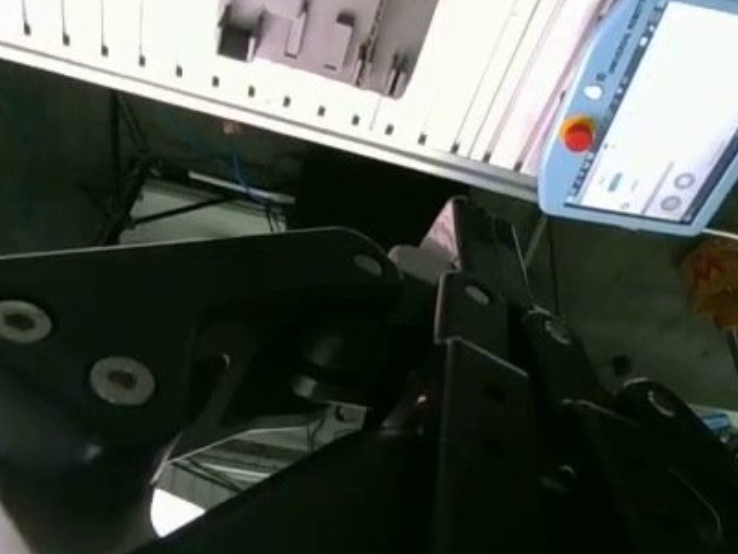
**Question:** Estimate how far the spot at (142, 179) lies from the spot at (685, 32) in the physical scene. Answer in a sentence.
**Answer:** The actual distance between the spot at (685, 32) and the spot at (142, 179) is close to 154.5 centimetres.

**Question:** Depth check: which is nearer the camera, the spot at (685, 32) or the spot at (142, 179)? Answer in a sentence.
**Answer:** Between the spot at (685, 32) and the spot at (142, 179), the one that comes first in depth is the spot at (685, 32).

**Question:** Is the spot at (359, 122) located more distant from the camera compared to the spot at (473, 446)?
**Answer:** yes

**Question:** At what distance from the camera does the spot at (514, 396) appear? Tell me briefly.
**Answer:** The depth at the spot at (514, 396) is 9.4 centimetres.

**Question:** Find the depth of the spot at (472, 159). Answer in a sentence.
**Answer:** From the viewpoint of this photo, the spot at (472, 159) is 86.3 centimetres away.

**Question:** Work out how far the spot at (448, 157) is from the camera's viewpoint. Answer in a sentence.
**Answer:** The z-distance from the camera to the spot at (448, 157) is 86.5 centimetres.

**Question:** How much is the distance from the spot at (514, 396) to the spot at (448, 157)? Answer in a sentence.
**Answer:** Measured point to point, the spot at (514, 396) and the spot at (448, 157) are 79.0 centimetres apart.

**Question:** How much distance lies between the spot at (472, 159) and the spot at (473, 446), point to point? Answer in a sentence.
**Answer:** The spot at (472, 159) and the spot at (473, 446) are 80.5 centimetres apart.

